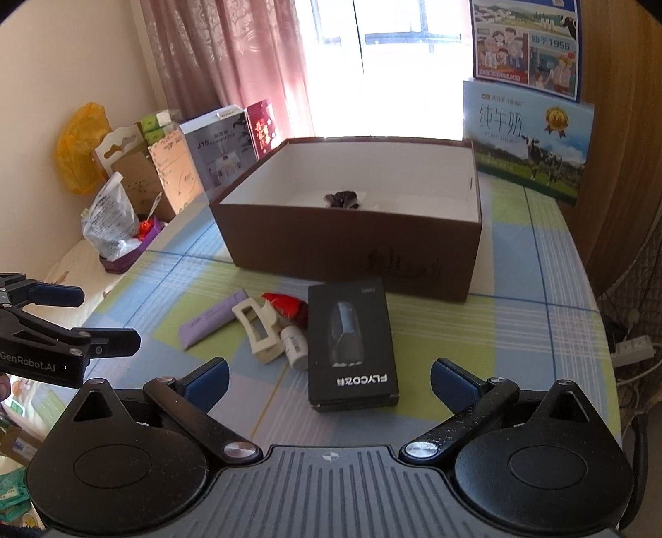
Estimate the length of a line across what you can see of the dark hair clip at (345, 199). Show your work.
Physical span ≈ 6.1 cm
Opposite edges: (322, 198), (359, 200)
Apparent span = √((359 − 322)² + (200 − 198)²) = 37 px
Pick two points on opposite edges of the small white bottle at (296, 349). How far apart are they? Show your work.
Physical span ≈ 5.4 cm
Opposite edges: (289, 325), (303, 371)
Apparent span = √((303 − 289)² + (371 − 325)²) = 48 px
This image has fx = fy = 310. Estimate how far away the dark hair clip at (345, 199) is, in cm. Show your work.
Distance from the camera = focal length × physical span ÷ apparent span = 310 × 6.1 ÷ 37 = 51.1 cm
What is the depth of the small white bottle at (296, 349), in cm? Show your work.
Distance from the camera = focal length × physical span ÷ apparent span = 310 × 5.4 ÷ 48 = 34.9 cm
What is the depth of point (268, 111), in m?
0.691
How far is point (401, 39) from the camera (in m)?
1.243
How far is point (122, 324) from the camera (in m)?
0.422
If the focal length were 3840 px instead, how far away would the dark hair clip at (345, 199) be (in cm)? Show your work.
Distance from the camera = focal length × physical span ÷ apparent span = 3840 × 6.1 ÷ 37 = 633.1 cm
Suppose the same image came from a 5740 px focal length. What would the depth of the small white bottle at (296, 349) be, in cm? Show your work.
Distance from the camera = focal length × physical span ÷ apparent span = 5740 × 5.4 ÷ 48 = 645.8 cm
